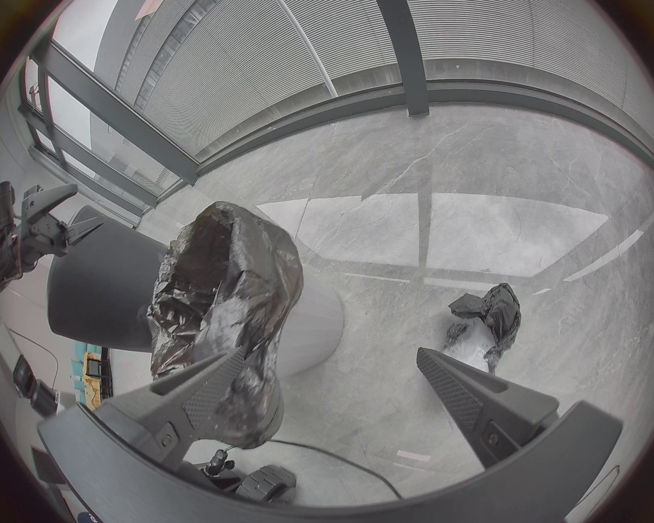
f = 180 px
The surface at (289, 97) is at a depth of 60.2 cm.
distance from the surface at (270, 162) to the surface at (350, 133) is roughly 34.2 cm
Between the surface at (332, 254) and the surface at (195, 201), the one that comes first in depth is the surface at (332, 254).
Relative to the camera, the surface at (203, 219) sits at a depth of 18.3 cm.
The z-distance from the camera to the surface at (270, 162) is 67.1 cm.
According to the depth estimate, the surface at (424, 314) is 27.5 cm from the camera.
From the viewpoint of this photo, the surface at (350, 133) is 52.8 cm away.
